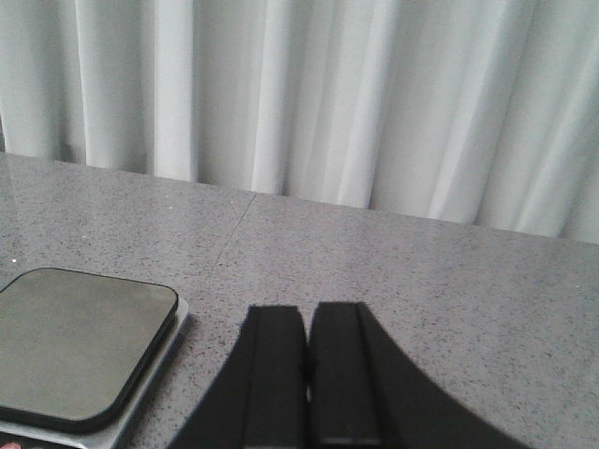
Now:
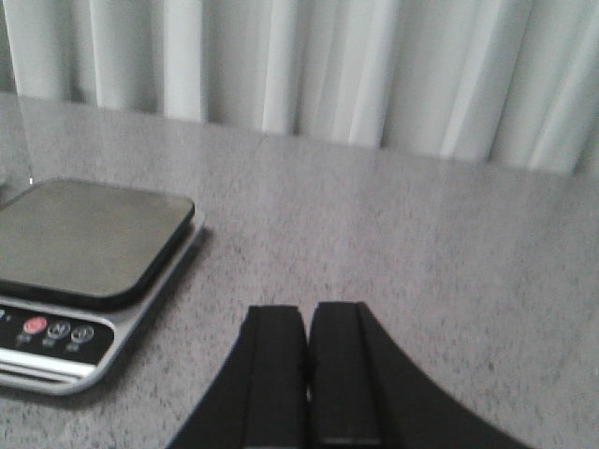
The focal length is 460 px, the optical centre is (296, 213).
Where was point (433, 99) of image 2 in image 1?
[421, 164]
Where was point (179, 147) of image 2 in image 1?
[167, 213]
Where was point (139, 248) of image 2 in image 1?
[120, 355]
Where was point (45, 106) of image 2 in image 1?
[33, 165]
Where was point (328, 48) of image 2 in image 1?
[317, 113]
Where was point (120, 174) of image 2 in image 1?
[105, 248]
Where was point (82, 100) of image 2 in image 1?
[71, 156]
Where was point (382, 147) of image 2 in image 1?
[370, 208]
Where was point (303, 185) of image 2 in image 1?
[291, 258]
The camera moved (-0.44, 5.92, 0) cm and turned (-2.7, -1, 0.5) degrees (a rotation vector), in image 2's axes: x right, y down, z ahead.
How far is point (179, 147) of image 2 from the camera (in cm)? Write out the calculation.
In image 1: (167, 213)
Lens distortion: small
Corrected for the turn = (167, 213) rotated by (2.7, 1, -0.5) degrees = (175, 192)
Disparity in y = 192 - 147 = 45 px
Pixels from centre = 192 - 213 = -21 px
Depth = (focal length * move down - pixels from centre * move ahead) / disparity = (460 * 5.92 - (-21) * 0) / 45 = (2723.2 - 0) / 45 = 2723.2 / 45 = 60.5 cm
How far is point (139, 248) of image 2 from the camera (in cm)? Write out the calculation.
In image 1: (120, 355)
Lens distortion: small
Corrected for the turn = (120, 355) rotated by (2.7, 1, -0.5) degrees = (133, 332)
Disparity in y = 332 - 248 = 84 px
Pixels from centre = 332 - 213 = 119 px
Depth = (focal length * move down - pixels from centre * move ahead) / disparity = (460 * 5.92 - 119 * 0) / 84 = (2723.2 - 0) / 84 = 2723.2 / 84 = 32.4 cm
